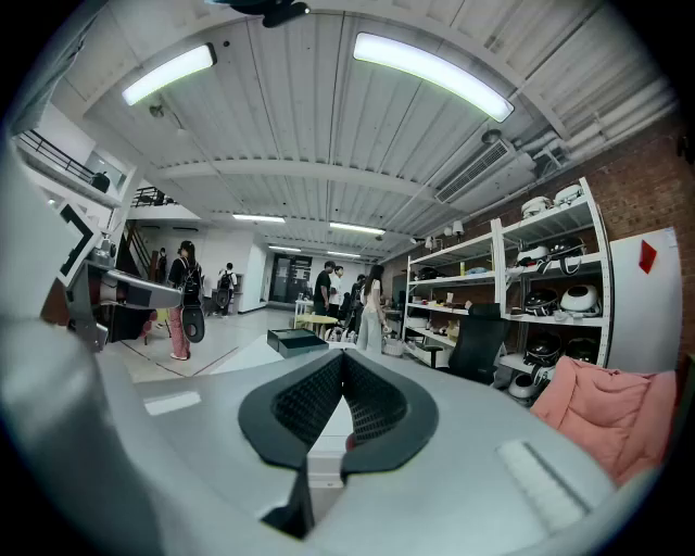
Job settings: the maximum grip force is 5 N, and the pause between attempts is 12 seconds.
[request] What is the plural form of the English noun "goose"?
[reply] Geese
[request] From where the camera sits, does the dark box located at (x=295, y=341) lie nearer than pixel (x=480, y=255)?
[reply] Yep.
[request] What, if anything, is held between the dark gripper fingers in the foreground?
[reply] Nothing appears to be held
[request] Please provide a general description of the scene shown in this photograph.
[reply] The photograph shows a wide, fisheye view of a bright indoor workspace with a ribbed white ceiling and long light fixtures. Several people are standing in the background, and white shelves holding various pieces of equipment stand against a brick wall on the right. A pale surface with dark gripper fingers occupies the foreground.
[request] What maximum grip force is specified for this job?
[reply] The maximum grip force is 5 N.
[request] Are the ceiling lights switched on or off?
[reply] Switched on
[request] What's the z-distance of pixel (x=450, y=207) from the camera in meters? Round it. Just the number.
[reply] 2.8
